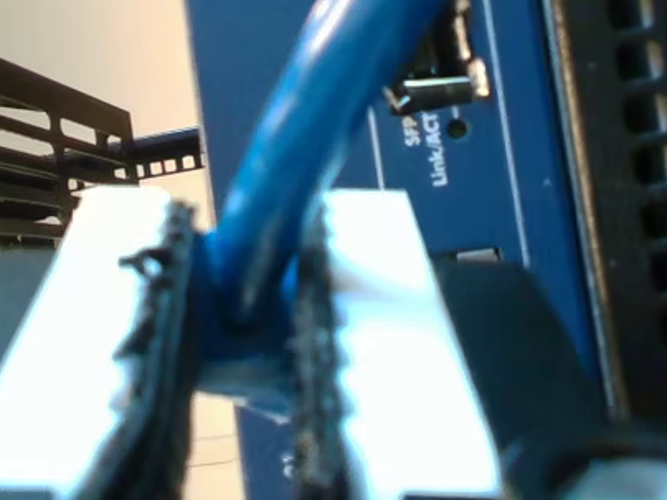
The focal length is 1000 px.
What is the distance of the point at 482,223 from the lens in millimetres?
125

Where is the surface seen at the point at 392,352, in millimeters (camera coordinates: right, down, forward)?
(4, 8, 78)

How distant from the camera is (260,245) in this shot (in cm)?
9.1

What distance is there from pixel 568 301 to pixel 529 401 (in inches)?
2.04

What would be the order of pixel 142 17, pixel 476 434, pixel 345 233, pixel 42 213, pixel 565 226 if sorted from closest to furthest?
pixel 476 434
pixel 345 233
pixel 565 226
pixel 42 213
pixel 142 17

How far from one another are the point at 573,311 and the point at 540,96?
2.6 centimetres

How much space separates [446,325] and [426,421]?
1.4 cm

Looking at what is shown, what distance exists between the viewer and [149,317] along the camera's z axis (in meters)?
0.081

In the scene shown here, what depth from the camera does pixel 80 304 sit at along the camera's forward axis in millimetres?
82

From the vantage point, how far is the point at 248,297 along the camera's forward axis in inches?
3.80

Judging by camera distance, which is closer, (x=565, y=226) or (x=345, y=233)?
(x=345, y=233)

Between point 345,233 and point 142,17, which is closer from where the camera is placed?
point 345,233

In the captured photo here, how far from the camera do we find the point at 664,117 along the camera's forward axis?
0.111 m

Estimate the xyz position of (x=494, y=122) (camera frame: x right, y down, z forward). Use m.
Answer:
(0.020, -0.016, 0.125)

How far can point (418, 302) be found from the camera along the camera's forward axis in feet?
0.279

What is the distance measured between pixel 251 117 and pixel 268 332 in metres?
0.038

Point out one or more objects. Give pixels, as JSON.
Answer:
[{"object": "cable", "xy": [392, 9]}]

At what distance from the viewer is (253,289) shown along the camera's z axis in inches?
3.76
